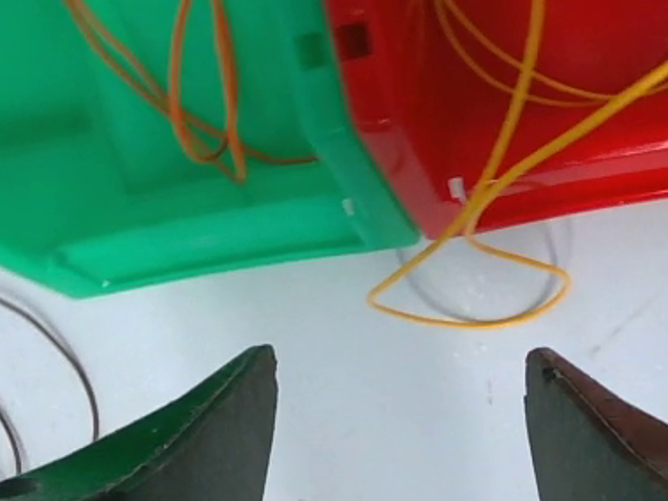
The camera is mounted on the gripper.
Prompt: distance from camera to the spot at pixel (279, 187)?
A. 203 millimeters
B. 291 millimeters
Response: A. 203 millimeters

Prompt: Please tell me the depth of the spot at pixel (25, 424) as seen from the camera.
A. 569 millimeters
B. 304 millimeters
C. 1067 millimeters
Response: B. 304 millimeters

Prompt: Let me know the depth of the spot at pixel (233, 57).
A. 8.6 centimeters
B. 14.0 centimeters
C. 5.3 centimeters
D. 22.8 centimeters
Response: D. 22.8 centimeters

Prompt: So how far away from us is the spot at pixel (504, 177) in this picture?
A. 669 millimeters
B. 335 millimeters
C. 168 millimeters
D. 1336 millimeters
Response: C. 168 millimeters

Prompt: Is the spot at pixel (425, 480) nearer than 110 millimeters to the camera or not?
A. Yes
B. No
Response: B. No

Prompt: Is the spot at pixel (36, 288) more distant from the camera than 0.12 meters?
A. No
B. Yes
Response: B. Yes

